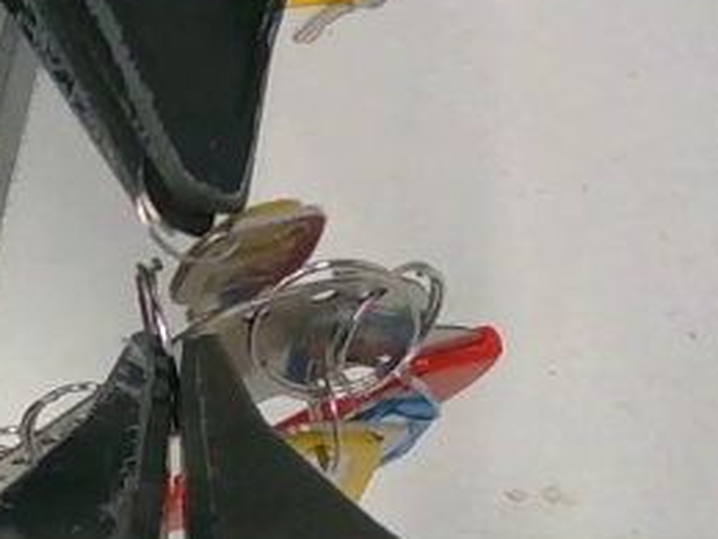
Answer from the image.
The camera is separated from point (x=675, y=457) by 38.7 cm.
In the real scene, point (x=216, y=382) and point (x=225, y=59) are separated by 5.8 cm, point to point.
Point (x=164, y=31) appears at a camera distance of 15.2 cm.
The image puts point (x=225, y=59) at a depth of 15.9 cm.
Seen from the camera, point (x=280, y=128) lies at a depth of 41.7 cm.
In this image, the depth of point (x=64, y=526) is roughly 8.0 cm.
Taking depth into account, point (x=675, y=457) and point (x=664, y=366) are 3.3 cm apart.
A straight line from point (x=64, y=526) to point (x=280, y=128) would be 34.5 cm long.
